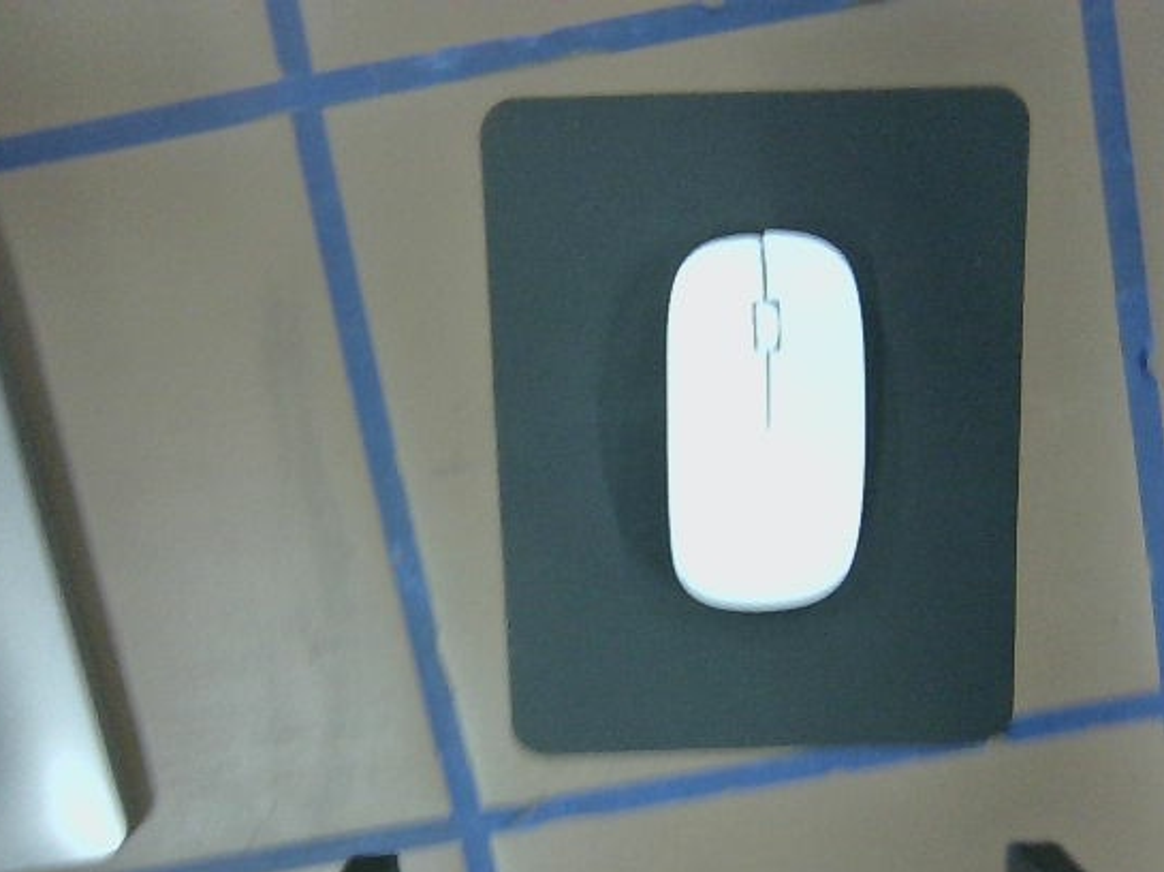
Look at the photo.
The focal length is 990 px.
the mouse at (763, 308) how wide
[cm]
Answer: 5.8 cm
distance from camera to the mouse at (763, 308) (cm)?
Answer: 28.3 cm
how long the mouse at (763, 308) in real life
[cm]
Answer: 11.2 cm
